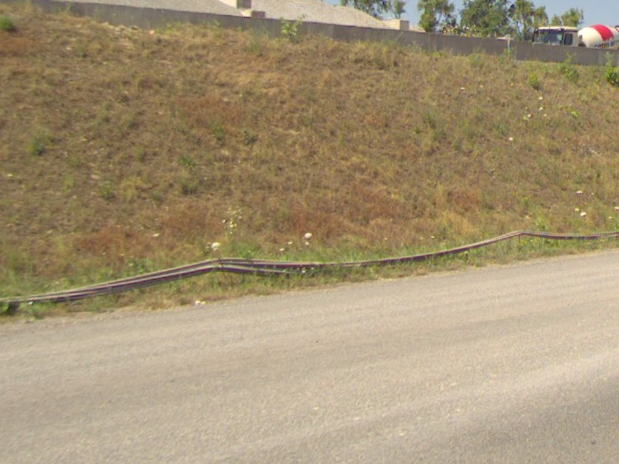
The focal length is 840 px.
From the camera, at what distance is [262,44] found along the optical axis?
16329mm

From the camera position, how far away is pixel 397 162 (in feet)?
47.4

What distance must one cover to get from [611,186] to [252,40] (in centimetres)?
762

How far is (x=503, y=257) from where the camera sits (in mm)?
10235

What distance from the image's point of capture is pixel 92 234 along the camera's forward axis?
36.3 ft

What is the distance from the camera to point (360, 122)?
15241 mm

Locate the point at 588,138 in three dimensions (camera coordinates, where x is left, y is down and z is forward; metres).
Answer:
(-6.15, -1.94, 17.78)

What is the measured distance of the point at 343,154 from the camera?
46.6ft

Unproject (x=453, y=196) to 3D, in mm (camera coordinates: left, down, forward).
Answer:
(-2410, -553, 14001)

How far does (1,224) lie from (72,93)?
10.7 ft

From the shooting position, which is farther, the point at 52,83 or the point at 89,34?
the point at 89,34

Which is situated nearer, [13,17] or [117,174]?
[117,174]

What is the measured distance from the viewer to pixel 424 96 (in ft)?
55.3

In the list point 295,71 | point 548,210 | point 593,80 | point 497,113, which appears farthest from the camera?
point 593,80

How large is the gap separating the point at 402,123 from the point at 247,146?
3.44 meters

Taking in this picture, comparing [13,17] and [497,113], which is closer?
[13,17]

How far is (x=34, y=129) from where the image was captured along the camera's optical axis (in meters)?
12.4

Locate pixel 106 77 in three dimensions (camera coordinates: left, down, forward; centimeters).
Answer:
(313, -239, 1400)

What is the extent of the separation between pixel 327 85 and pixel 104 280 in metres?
7.75

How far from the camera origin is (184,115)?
13.8 m

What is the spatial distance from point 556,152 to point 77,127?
9.23 m

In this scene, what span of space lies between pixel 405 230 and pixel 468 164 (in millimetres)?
3018

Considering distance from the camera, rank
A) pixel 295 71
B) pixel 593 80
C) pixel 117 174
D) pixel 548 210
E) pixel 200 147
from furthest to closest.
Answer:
pixel 593 80, pixel 295 71, pixel 548 210, pixel 200 147, pixel 117 174
